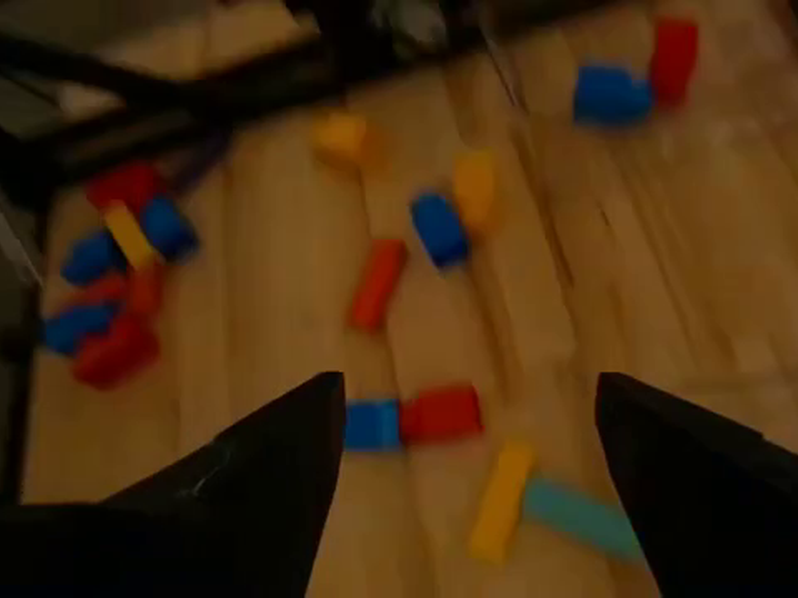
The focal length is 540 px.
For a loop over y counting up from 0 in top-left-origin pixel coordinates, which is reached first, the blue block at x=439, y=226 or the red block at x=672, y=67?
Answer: the red block
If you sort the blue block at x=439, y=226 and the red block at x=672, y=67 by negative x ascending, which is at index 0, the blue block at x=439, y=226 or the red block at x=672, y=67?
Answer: the red block
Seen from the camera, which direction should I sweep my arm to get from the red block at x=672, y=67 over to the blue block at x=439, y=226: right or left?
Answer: left
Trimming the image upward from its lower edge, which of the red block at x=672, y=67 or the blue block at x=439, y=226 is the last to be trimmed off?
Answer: the red block
